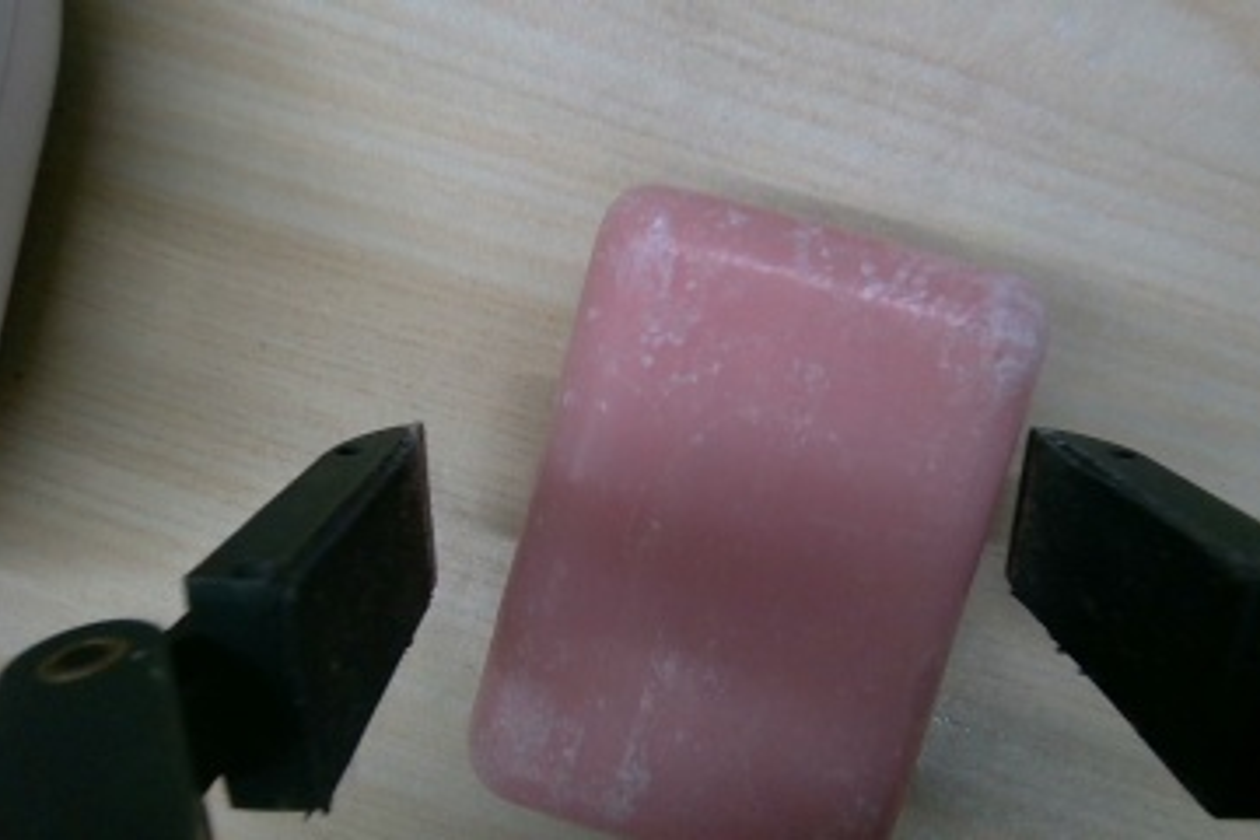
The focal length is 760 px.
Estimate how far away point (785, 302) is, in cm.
8.3
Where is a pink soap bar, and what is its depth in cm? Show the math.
Position in the image: (754, 526)
Endpoints: (536, 482), (966, 593)
Span in pixels = √((966 − 536)² + (593 − 482)²) = 444 px
Real span ≈ 5.0 cm
Depth = focal length × real span ÷ span in pixels = 760 × 5.0 ÷ 444 = 8.6 cm
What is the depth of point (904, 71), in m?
0.108
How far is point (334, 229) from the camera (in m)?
0.117
